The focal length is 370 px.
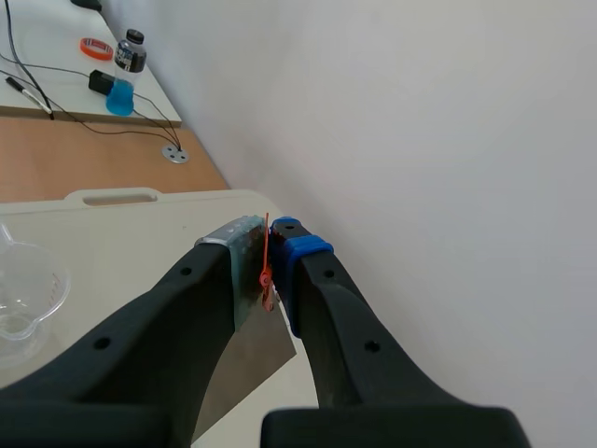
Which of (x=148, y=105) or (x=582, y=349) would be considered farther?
(x=148, y=105)

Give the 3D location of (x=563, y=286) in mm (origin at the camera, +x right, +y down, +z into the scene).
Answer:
(366, 91, 509)

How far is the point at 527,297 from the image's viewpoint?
21.31 inches

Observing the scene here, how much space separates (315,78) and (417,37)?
0.747ft

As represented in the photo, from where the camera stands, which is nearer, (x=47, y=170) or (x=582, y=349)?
(x=582, y=349)

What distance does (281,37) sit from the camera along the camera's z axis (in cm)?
80.8

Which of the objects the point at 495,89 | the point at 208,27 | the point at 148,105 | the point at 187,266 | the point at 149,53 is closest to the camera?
the point at 187,266

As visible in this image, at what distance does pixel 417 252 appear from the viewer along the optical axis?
0.655m

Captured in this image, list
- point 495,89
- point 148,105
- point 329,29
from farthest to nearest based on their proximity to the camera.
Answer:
point 148,105 → point 329,29 → point 495,89

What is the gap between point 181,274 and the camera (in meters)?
0.086

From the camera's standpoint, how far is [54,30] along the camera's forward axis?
1.085 meters

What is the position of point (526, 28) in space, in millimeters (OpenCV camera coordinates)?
(306, -266, 496)

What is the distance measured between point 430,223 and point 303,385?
13.54 inches

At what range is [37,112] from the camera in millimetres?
843

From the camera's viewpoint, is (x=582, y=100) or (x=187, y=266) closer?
(x=187, y=266)

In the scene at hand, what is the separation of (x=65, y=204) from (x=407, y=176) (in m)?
0.527

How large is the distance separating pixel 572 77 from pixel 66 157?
0.934 m

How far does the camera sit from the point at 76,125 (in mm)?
877

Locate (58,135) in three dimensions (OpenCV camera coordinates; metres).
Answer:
(-0.562, -0.196, 0.824)

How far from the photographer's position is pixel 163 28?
45.09 inches

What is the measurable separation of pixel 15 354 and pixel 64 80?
2.861 feet

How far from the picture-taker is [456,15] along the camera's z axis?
1.816 ft

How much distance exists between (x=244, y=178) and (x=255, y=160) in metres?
0.066
